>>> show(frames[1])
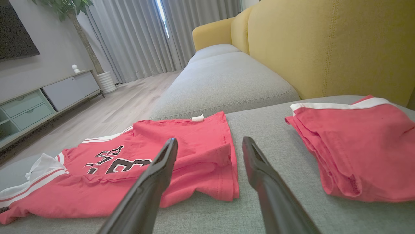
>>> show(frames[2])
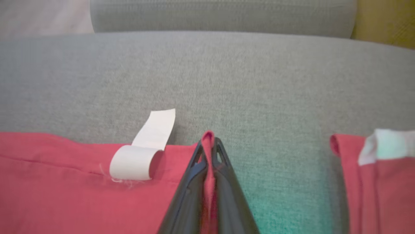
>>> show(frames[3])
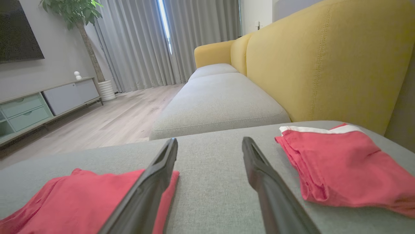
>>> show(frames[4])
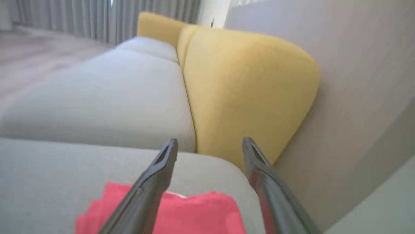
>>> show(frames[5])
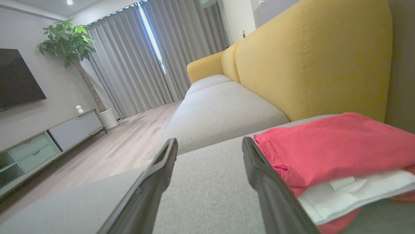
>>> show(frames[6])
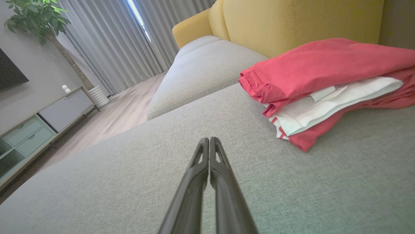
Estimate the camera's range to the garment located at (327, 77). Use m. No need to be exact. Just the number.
0.17
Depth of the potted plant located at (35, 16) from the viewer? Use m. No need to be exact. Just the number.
2.12
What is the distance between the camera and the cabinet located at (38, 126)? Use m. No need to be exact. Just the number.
1.78
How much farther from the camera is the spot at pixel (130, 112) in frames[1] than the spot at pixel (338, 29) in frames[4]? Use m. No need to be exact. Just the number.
1.31
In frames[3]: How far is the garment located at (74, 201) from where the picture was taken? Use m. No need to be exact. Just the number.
0.21
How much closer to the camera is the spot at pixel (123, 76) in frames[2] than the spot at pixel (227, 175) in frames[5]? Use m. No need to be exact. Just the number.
0.14
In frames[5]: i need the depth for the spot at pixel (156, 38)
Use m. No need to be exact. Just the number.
3.26
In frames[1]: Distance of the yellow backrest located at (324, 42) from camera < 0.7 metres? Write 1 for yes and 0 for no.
1
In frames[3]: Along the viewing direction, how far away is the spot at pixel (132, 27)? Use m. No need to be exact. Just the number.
3.19
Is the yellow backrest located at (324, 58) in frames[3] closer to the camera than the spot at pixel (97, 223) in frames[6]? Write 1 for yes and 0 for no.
0
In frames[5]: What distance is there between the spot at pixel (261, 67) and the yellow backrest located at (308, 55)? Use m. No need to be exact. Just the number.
0.36
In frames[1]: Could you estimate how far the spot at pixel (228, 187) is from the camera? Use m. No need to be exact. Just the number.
0.17
